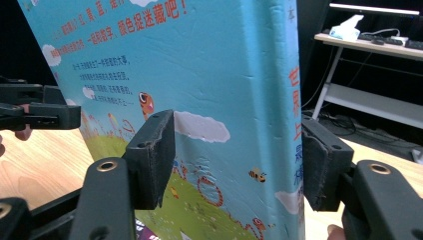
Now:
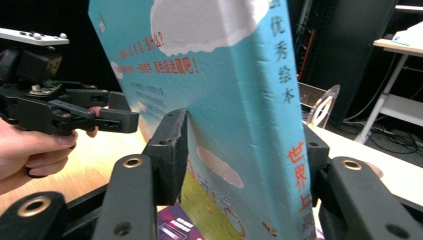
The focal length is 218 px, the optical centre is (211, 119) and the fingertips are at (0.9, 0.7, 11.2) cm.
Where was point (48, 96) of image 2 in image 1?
out of view
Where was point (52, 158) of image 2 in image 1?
out of view
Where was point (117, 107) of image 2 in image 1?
[53, 102]
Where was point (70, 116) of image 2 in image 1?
out of view
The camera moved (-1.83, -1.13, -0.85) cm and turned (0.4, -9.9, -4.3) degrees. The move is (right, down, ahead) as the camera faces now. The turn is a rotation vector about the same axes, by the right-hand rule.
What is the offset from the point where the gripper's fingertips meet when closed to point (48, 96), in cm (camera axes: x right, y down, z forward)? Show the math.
In image 1: out of view, so can't triangulate
Depth ≈ 21.5 cm
Right of the camera ≈ -16.3 cm
Down from the camera ≈ -2.3 cm
Offset = (right, down, depth) − fingertips = (-16.3, -2.3, 21.5) − (0.9, 0.7, 11.2) = (-17.2, -3.0, 10.3) cm
Between the fingers? no
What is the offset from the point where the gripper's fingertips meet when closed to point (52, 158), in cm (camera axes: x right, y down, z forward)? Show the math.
In image 1: out of view, so can't triangulate
Depth ≈ 23.6 cm
Right of the camera ≈ -17.4 cm
Down from the camera ≈ 4.2 cm
Offset = (right, down, depth) − fingertips = (-17.4, 4.2, 23.6) − (0.9, 0.7, 11.2) = (-18.3, 3.5, 12.4) cm
Between the fingers? no
